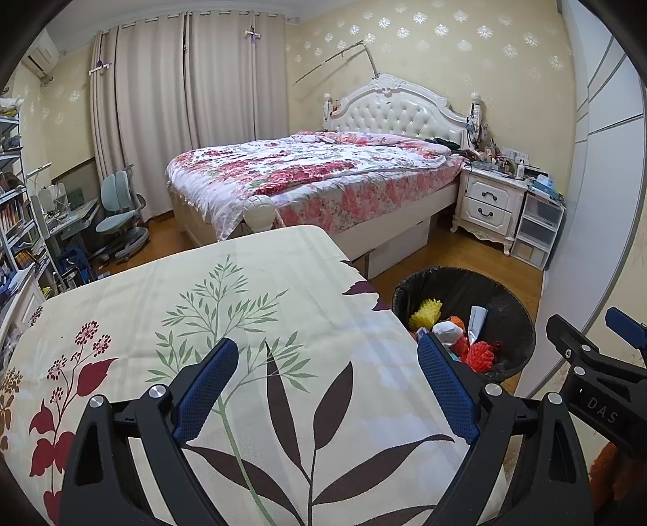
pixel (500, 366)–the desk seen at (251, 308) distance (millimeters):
403
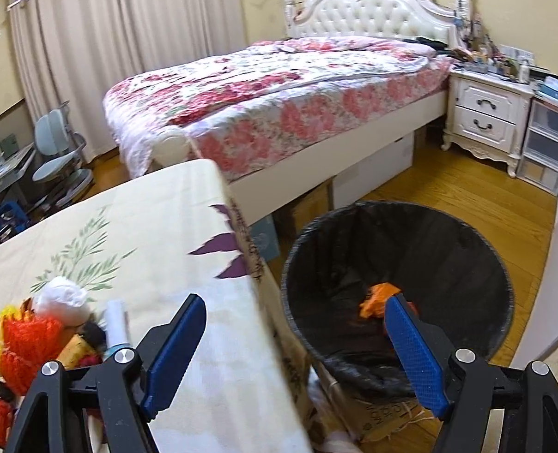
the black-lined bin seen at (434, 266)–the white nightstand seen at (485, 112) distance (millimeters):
1483
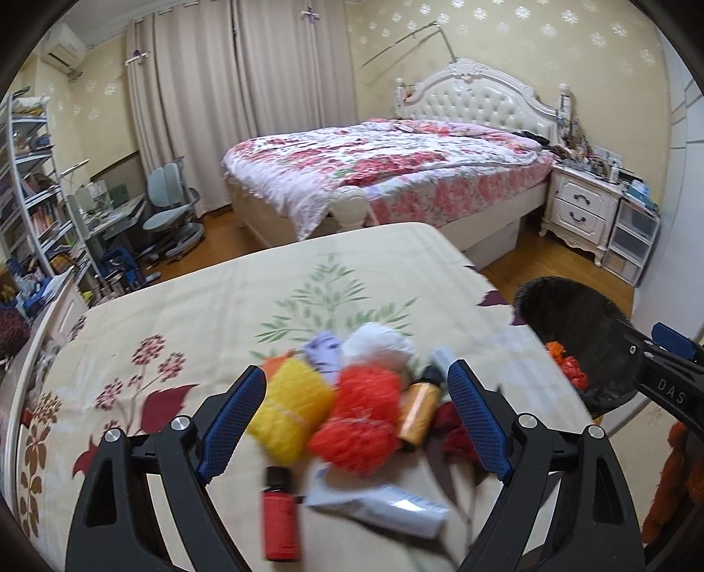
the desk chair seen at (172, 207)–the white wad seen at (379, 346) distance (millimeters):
2566
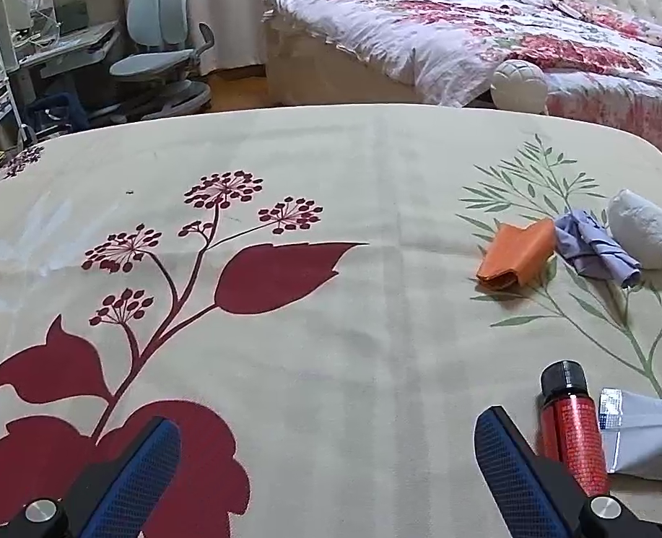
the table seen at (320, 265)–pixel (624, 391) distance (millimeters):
168
